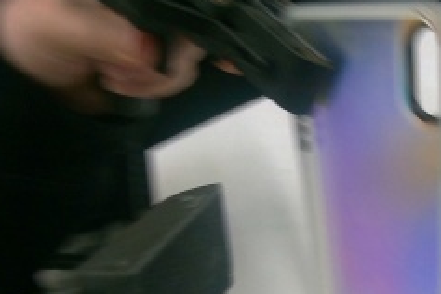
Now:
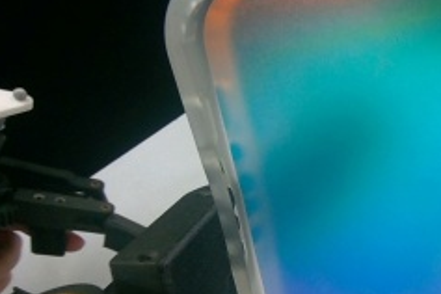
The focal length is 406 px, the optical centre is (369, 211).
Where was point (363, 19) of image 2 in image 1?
out of view
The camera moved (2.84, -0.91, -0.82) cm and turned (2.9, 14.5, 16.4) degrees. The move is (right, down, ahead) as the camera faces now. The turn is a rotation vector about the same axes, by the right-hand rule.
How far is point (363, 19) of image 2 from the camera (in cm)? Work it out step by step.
Same point in image 1: out of view, so can't triangulate
Depth ≈ 5.8 cm
